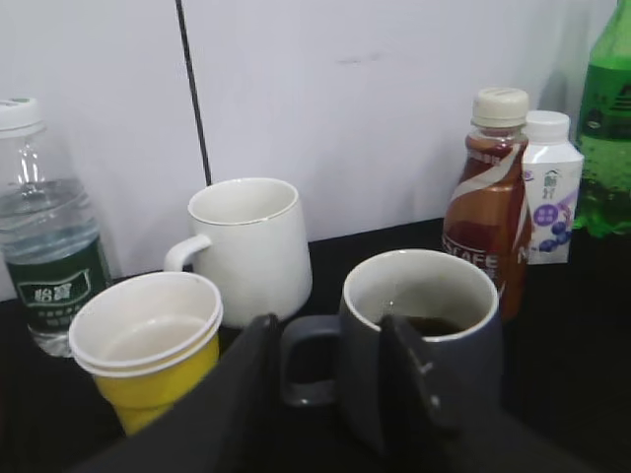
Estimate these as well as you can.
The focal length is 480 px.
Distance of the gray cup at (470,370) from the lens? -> Approximately 22.3 centimetres
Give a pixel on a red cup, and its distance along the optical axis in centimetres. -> No red cup visible
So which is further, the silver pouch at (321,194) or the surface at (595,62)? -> Can't see any silver pouch
